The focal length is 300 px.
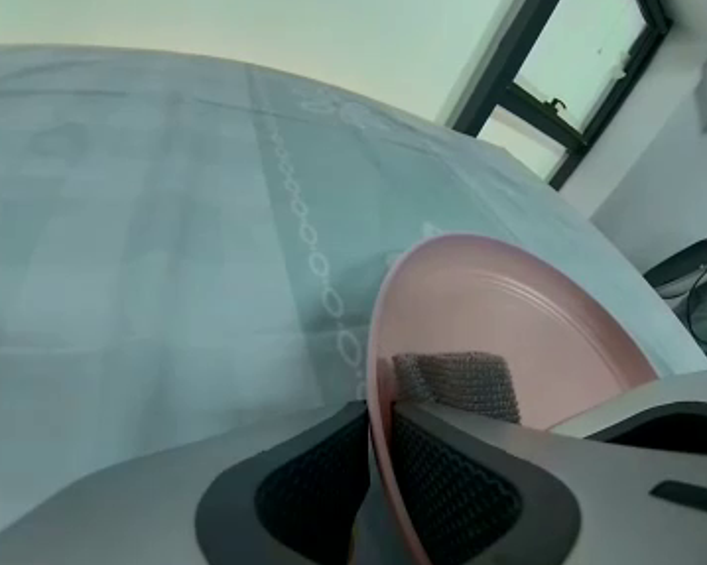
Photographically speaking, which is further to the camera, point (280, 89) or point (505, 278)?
point (280, 89)

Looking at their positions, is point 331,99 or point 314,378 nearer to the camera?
point 314,378

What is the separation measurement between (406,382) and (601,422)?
76mm

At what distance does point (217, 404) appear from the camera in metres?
0.106

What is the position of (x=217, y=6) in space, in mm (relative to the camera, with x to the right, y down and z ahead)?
(-350, -661, 525)

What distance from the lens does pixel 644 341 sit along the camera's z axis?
27.9cm

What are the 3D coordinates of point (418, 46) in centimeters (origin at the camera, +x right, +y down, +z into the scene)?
(18.9, -72.3, 73.5)

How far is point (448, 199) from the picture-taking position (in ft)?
1.025

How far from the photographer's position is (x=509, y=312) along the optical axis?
202 millimetres

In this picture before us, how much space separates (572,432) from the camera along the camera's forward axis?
88 mm

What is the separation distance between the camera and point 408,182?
0.304 metres

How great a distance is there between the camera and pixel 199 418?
0.330 ft

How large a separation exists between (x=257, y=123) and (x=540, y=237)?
377mm

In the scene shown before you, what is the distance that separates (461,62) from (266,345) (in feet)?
3.581

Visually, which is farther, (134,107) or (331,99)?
(331,99)

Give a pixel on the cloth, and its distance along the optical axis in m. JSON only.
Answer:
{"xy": [457, 384], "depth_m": 0.112}

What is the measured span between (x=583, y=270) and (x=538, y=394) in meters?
0.275

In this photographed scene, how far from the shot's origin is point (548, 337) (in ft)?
0.654
